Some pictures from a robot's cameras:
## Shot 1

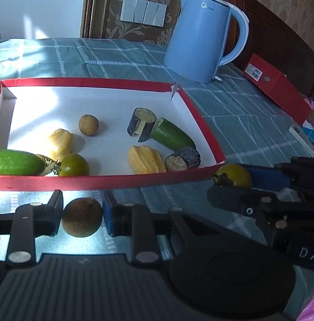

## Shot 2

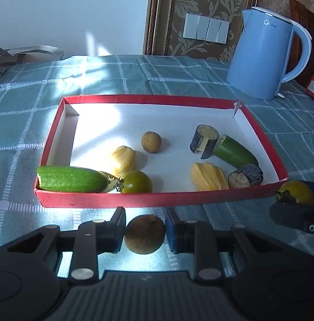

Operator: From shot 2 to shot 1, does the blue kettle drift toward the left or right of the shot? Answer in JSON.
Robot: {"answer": "left"}
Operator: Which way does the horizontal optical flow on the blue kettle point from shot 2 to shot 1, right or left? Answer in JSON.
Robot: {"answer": "left"}
